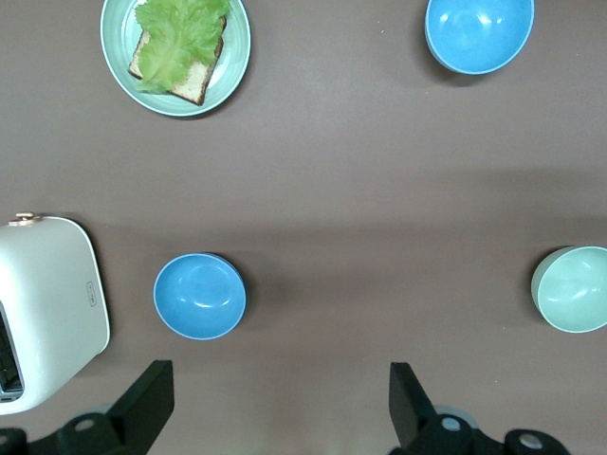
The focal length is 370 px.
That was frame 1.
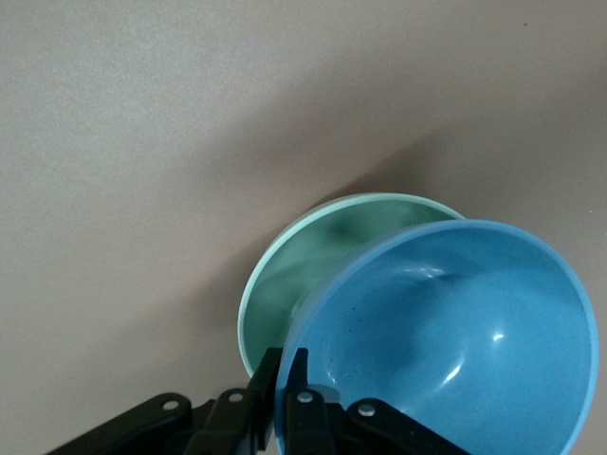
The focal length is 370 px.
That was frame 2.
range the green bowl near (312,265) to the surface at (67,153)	139 millimetres.
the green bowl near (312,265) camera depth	200 millimetres.
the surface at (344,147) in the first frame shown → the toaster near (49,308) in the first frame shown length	446 millimetres.
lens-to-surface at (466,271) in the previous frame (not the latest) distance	579 millimetres.
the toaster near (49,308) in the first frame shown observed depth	462 millimetres.
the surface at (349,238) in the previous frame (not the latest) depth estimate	567 millimetres.
